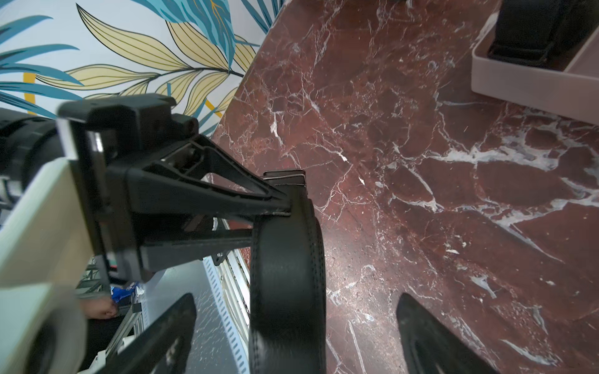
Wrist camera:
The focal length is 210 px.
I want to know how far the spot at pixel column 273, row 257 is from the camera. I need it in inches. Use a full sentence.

The spot at pixel column 273, row 257 is at a depth of 4.1 inches.

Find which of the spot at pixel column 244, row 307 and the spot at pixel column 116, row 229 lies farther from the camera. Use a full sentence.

Checking the spot at pixel column 244, row 307 against the spot at pixel column 116, row 229, the farther from the camera turns out to be the spot at pixel column 244, row 307.

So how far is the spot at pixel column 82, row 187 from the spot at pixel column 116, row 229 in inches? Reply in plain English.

Straight-line distance, the spot at pixel column 82, row 187 to the spot at pixel column 116, row 229: 0.9 inches.

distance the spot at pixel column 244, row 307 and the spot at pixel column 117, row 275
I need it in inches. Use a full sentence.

The 3D distance between the spot at pixel column 244, row 307 and the spot at pixel column 117, row 275 comes to 14.8 inches.

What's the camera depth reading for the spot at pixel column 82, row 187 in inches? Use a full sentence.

In this image, the depth of the spot at pixel column 82, row 187 is roughly 3.9 inches.

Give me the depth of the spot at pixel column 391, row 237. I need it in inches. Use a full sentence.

Relative to the camera, the spot at pixel column 391, row 237 sits at a depth of 11.8 inches.

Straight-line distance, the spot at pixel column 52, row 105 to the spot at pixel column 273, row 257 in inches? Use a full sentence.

A string stretched from the spot at pixel column 52, row 105 to the spot at pixel column 273, row 257 would measure 27.8 inches.

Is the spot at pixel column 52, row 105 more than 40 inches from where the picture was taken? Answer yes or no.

no

